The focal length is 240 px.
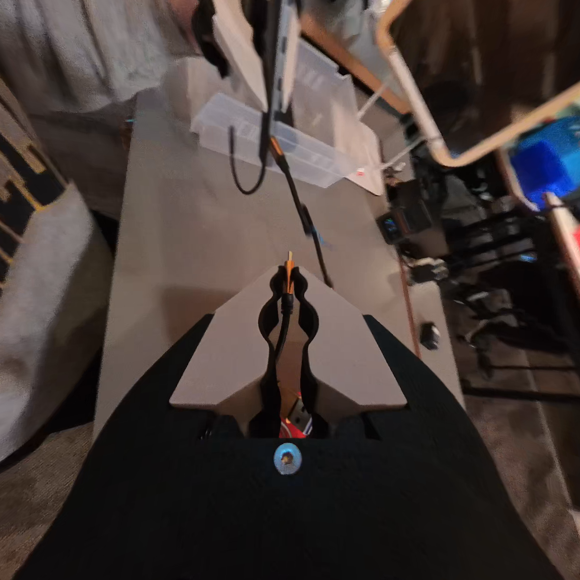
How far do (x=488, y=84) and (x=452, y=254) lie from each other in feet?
5.75

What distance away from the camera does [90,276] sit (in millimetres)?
332

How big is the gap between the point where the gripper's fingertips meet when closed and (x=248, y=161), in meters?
0.35

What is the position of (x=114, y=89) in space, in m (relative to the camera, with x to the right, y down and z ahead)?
(-0.197, -0.226, 0.274)

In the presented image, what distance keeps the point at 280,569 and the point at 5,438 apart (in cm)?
39.4

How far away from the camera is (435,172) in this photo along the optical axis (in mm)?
2373

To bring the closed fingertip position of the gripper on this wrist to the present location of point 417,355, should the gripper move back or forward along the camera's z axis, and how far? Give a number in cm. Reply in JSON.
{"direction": "forward", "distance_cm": 41.8}

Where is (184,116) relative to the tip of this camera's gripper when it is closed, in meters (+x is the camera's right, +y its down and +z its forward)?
(-0.164, -0.255, 0.224)

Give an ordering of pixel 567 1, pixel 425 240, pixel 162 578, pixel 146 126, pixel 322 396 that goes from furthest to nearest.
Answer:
1. pixel 425 240
2. pixel 567 1
3. pixel 146 126
4. pixel 322 396
5. pixel 162 578

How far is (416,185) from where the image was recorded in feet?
2.36

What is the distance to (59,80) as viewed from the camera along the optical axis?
264 mm

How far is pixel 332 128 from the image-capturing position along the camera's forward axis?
1.729 feet

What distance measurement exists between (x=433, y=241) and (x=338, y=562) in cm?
74.9

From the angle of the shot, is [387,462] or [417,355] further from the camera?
[417,355]

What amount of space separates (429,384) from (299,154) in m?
0.42

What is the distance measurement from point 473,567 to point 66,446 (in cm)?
104.2

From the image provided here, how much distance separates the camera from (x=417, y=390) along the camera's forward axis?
0.07 metres

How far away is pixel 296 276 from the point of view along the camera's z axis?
126mm

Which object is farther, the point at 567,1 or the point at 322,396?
the point at 567,1

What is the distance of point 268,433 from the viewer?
0.32m

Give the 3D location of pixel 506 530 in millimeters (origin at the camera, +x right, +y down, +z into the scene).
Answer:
(39, 43, 44)

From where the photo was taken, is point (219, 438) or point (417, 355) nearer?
point (219, 438)

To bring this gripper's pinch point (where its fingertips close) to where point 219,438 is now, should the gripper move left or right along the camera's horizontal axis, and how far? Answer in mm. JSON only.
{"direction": "left", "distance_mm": 16}

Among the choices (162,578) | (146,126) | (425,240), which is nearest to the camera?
(162,578)

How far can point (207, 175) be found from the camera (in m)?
0.38

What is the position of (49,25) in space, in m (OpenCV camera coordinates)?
(-0.223, -0.245, 0.226)

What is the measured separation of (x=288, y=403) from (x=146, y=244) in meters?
0.29
